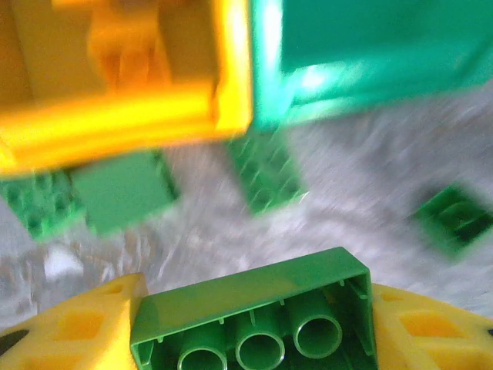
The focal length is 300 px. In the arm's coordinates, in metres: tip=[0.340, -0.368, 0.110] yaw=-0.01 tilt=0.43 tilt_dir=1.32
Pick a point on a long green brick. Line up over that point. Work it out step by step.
Long green brick: pixel (254, 304)
Spot straight below the gripper: (254, 299)
Error right in the image ≈ -0.003 m
Error up in the image ≈ 0.009 m
Image right, in the arm's axes = (cos(yaw), sin(yaw)) = (cos(-0.01), sin(-0.01)) = (1.000, -0.010)
Image up, in the arm's axes = (-sin(yaw), cos(yaw)) = (0.010, 1.000)
Move = error right * image right + error up * image up = -0.003 * (1.000, -0.010) + 0.009 * (0.010, 1.000) = (-0.003, 0.009) m
Goal = tip + move = (0.340, -0.368) + (-0.003, 0.009) = (0.337, -0.359) m
Length of the move = sqrt((-0.003)^2 + 0.009^2) = 0.009 m
Lined up to begin with (within 0.02 m)? 0.009 < 0.02, so yes
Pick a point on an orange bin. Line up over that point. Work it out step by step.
Orange bin: pixel (155, 116)
Spot straight below the gripper: (254, 299)
Error right in the image ≈ -0.039 m
Error up in the image ≈ 0.064 m
Image right, in the arm's axes = (cos(yaw), sin(yaw)) = (cos(-0.01), sin(-0.01)) = (1.000, -0.010)
Image up, in the arm's axes = (-sin(yaw), cos(yaw)) = (0.010, 1.000)
Move = error right * image right + error up * image up = -0.039 * (1.000, -0.010) + 0.064 * (0.010, 1.000) = (-0.038, 0.064) m
Goal = tip + move = (0.340, -0.368) + (-0.038, 0.064) = (0.302, -0.304) m
Length of the move = sqrt((-0.038)^2 + 0.064^2) = 0.074 m
Lined up to begin with (within 0.02 m)? 0.074 >= 0.02, so no
